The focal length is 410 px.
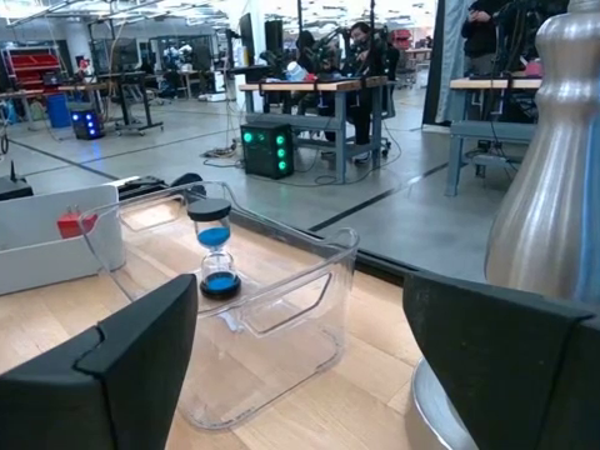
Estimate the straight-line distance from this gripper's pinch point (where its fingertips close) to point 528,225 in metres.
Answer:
0.14

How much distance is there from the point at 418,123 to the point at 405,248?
141.38 inches

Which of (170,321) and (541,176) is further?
(541,176)

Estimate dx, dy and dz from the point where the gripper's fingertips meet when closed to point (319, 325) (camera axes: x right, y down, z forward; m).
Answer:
(0.016, 0.078, 0.283)

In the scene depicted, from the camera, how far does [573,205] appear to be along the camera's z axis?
19.0 centimetres

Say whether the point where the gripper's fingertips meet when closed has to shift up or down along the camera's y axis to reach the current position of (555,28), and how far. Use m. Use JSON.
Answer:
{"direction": "up", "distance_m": 0.100}

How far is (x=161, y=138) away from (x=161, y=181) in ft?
13.85

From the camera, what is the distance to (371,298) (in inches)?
16.99

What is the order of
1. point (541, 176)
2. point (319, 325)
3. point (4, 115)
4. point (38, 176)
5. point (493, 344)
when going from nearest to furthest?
point (493, 344)
point (541, 176)
point (319, 325)
point (38, 176)
point (4, 115)

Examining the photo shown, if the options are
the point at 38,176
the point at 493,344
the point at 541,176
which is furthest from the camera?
the point at 38,176

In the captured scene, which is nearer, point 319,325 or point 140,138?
point 319,325

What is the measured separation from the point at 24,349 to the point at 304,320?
27.2 cm

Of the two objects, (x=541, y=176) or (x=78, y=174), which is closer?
(x=541, y=176)

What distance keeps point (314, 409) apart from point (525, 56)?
10.817 ft

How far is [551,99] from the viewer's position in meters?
0.19

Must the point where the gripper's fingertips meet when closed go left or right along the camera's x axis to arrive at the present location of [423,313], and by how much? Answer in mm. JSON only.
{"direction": "right", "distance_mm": 28}

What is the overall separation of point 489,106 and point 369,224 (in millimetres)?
1114

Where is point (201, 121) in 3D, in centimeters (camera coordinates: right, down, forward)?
(-124.1, -129.7, 501.9)

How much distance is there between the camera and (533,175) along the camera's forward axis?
200mm

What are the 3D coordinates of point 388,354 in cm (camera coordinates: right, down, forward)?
(7.4, 11.0, 35.2)

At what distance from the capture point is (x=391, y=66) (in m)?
3.68

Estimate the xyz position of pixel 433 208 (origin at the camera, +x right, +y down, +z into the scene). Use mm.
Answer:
(920, -118, 2909)

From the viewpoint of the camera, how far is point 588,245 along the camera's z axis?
0.626 ft

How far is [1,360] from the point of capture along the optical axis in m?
0.35

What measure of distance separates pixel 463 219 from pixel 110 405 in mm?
2857

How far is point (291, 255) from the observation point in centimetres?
52.7

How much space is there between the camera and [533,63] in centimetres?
280.9
